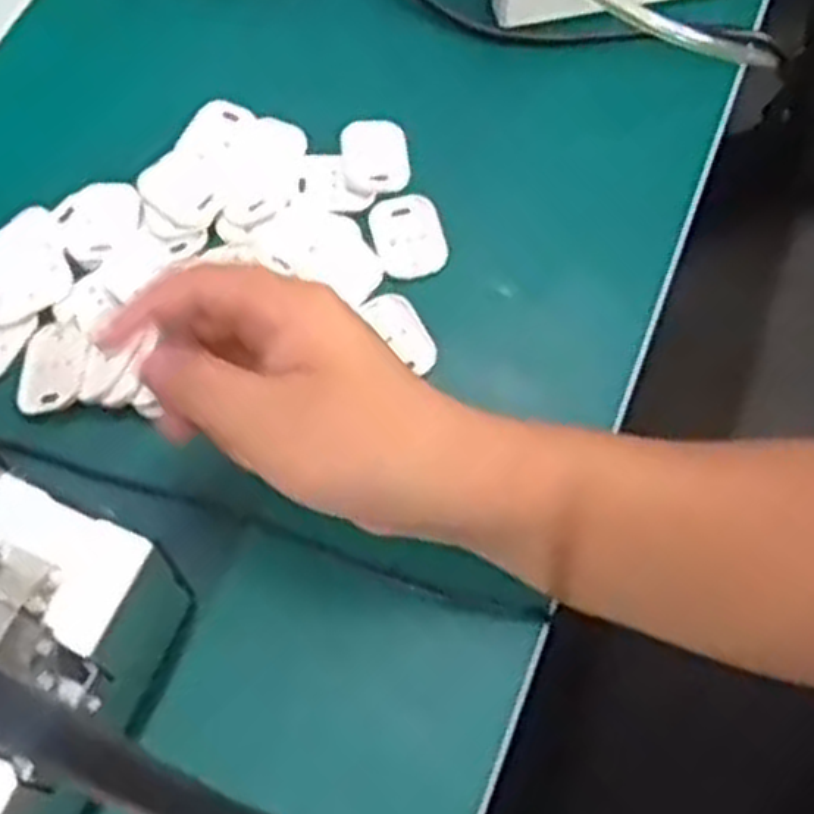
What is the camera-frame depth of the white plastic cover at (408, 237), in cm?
51.3
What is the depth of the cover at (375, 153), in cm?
53.1
